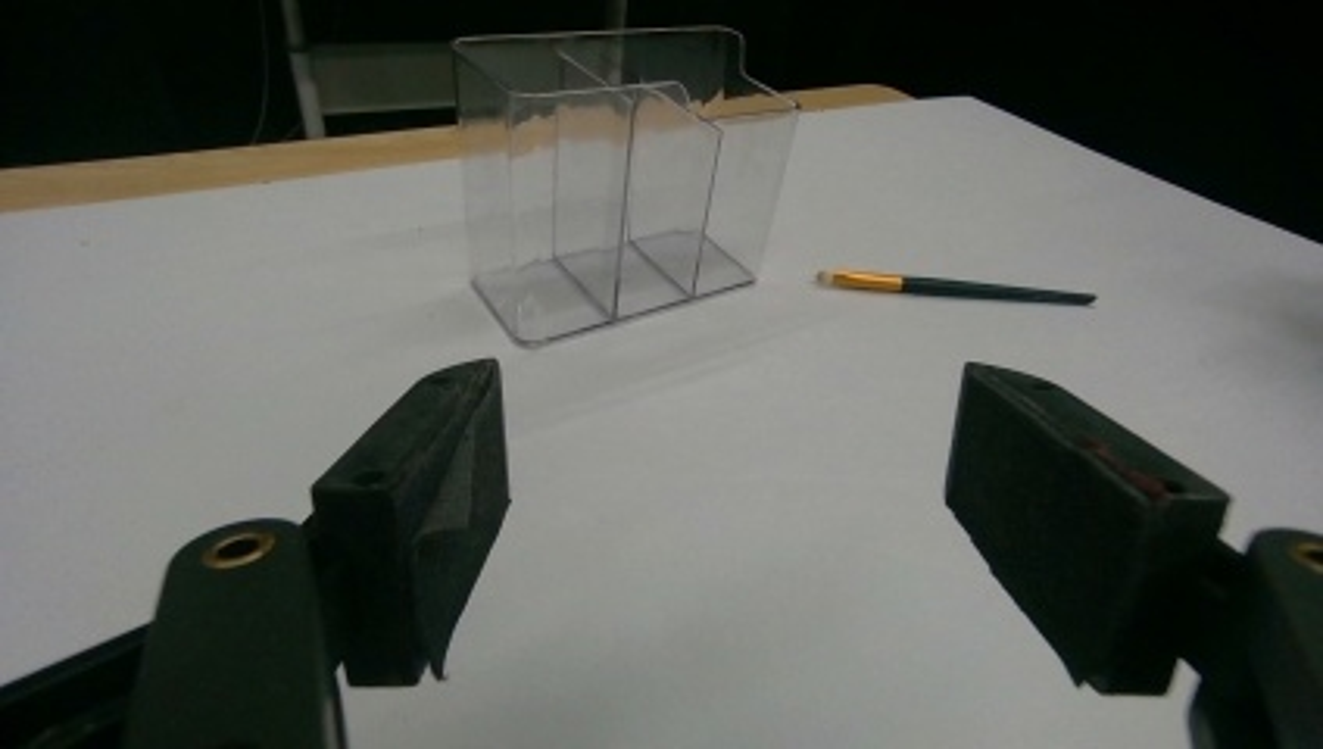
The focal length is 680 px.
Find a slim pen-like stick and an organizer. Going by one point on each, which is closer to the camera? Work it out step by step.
Slim pen-like stick: at (847, 279), depth ~ 33.8 cm
Organizer: at (625, 135), depth ~ 23.5 cm
Comparison: 23.5 < 33.8
Answer: organizer
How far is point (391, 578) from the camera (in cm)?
6.8
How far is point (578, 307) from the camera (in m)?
0.27
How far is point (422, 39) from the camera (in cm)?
150.5
